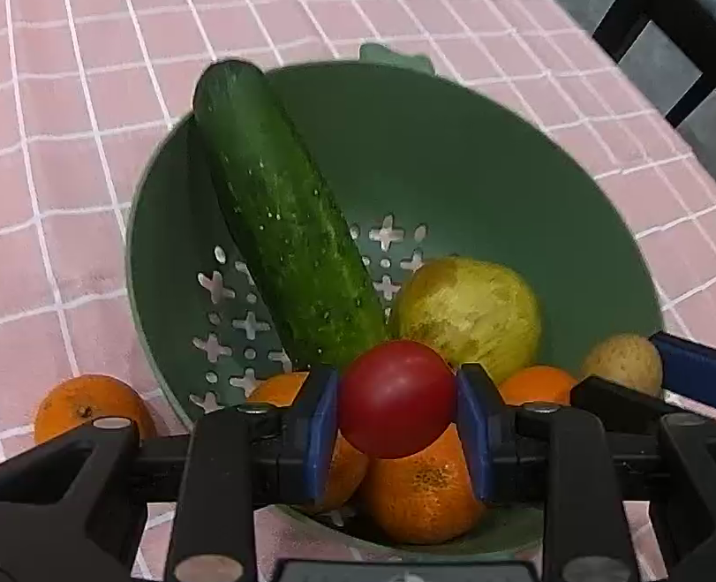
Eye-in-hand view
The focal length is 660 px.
Seen from the camera, which is farther off, the point at (294, 422) or the point at (460, 173)? the point at (460, 173)
What's the camera's distance to the red tomato at (396, 398)? 5.5 in
In terms of depth, which comes first from the camera: the oranges at (420, 487) or the point at (678, 90)? the oranges at (420, 487)
how far away is the brown fruit at (623, 362) from the camera in this shot 7.0 in
Which is at a greater distance from the camera, the point at (342, 129) or the long cucumber at (282, 209)? the point at (342, 129)
